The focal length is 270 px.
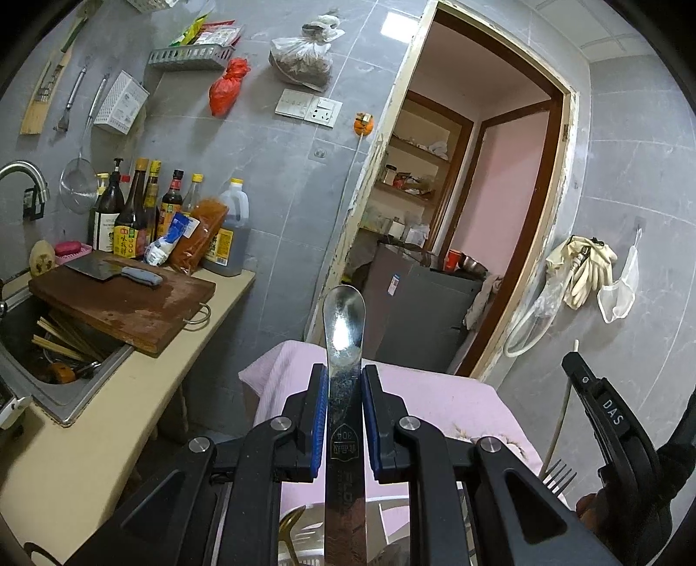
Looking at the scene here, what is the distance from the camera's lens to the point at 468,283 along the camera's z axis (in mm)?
1262

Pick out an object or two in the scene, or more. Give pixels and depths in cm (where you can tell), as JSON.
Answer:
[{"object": "pink cloth", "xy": [434, 399], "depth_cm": 45.8}, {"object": "sink", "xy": [65, 391]}, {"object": "steel spoon", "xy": [344, 348], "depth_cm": 12.6}, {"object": "cutting board", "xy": [126, 301], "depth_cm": 34.2}]

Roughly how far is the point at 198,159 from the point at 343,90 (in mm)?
458

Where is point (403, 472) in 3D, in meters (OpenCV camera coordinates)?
(0.018, 0.050, 0.067)

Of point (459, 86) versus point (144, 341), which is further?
point (459, 86)

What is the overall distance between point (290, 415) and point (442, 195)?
7.132 feet

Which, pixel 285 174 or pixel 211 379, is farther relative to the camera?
pixel 211 379

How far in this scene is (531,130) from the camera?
3.362 feet

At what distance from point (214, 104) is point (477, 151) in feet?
6.12

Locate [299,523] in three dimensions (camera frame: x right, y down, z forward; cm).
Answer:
(-2.4, 11.5, 10.4)

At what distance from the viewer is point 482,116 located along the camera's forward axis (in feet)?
5.09

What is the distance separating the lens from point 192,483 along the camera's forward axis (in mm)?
51

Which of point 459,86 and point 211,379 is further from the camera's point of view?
point 459,86

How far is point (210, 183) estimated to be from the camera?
2.104 ft

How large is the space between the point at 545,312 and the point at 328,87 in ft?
3.27

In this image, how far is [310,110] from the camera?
1.939 feet

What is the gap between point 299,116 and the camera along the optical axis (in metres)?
0.59

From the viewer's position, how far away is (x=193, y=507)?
4.3 cm
